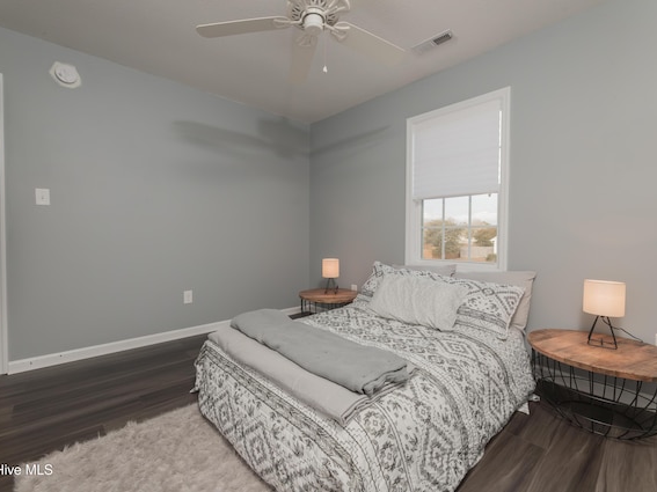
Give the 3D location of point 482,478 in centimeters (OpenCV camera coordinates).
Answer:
(72, 109, 146)

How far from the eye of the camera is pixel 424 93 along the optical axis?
306cm

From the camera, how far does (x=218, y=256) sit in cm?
356

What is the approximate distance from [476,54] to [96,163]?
3.49 meters

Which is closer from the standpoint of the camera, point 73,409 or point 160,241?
point 73,409

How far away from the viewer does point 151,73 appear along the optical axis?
9.83ft

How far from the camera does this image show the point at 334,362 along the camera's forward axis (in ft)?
4.63

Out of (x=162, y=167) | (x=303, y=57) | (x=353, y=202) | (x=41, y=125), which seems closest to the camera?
(x=303, y=57)

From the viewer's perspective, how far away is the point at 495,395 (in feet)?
5.73

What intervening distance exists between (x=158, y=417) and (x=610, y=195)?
10.7 ft

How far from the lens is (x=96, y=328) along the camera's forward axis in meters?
2.77

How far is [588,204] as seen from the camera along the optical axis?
2.21 m

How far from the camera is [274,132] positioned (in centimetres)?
400

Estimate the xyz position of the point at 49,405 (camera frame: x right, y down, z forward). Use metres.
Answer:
(-1.85, 1.06, 1.98)

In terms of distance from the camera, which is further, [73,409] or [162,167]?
[162,167]

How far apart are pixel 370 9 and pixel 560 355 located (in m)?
2.46

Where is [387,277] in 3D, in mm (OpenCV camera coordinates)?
(502, 268, 2657)

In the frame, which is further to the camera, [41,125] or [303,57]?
[41,125]

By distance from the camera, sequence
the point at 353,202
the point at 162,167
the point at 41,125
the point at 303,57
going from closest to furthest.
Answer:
1. the point at 303,57
2. the point at 41,125
3. the point at 162,167
4. the point at 353,202

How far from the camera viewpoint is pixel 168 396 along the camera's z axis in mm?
2123

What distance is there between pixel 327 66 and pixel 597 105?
6.83ft

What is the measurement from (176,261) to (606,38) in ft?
13.0

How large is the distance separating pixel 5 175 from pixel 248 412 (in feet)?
8.70
